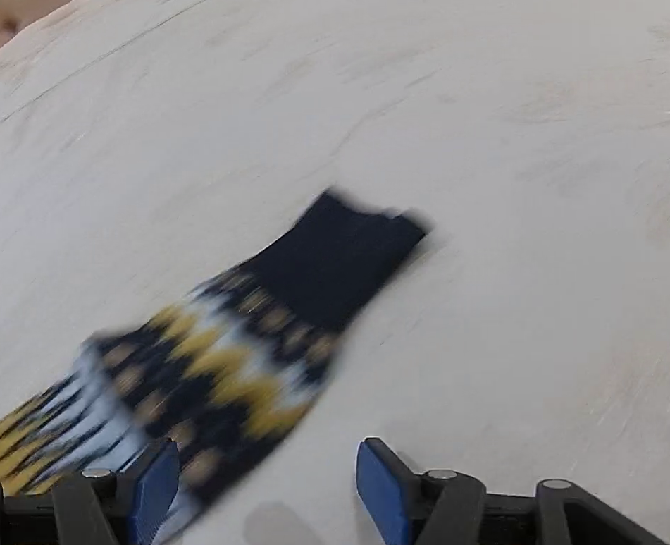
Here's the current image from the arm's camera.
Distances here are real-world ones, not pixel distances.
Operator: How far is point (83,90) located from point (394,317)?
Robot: The actual distance between point (83,90) and point (394,317) is close to 49.7 centimetres.
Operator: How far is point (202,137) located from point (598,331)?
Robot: The actual distance between point (202,137) and point (598,331) is close to 28.0 centimetres.
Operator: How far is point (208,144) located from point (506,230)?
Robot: The actual distance between point (208,144) and point (506,230) is close to 21.2 centimetres.
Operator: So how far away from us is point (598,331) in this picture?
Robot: The distance from the camera to point (598,331) is 16.0 centimetres.
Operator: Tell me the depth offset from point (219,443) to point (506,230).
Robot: From the camera, point (506,230) is more distant than point (219,443) by 2.9 centimetres.
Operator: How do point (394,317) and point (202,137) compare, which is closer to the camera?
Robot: Of point (394,317) and point (202,137), the camera is closer to point (394,317).
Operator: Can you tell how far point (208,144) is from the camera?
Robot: The camera sees point (208,144) at a depth of 33.6 centimetres.
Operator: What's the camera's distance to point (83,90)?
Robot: The z-distance from the camera to point (83,90) is 51.9 centimetres.
